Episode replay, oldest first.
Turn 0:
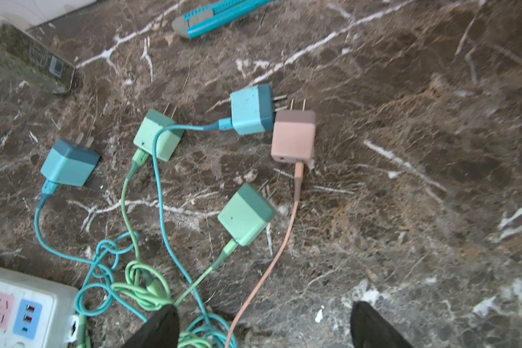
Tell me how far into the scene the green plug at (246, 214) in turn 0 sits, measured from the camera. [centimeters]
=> about 21.3 cm
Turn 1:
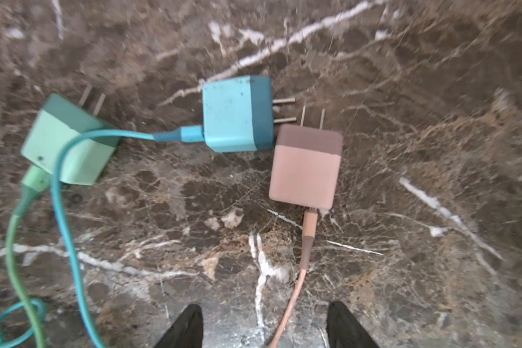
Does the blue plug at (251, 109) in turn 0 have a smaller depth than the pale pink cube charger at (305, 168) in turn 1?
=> no
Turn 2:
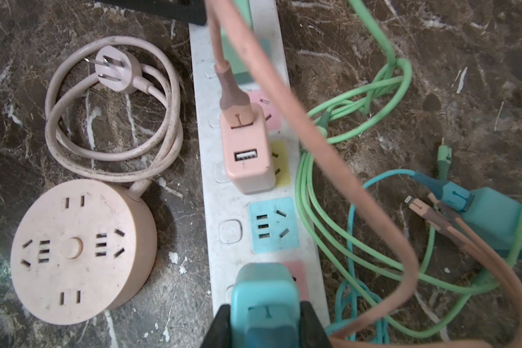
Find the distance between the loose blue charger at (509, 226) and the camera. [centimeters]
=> about 13.8 cm
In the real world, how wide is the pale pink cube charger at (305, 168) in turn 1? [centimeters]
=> about 4.0 cm
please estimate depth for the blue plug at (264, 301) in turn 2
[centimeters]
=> about 7.7 cm
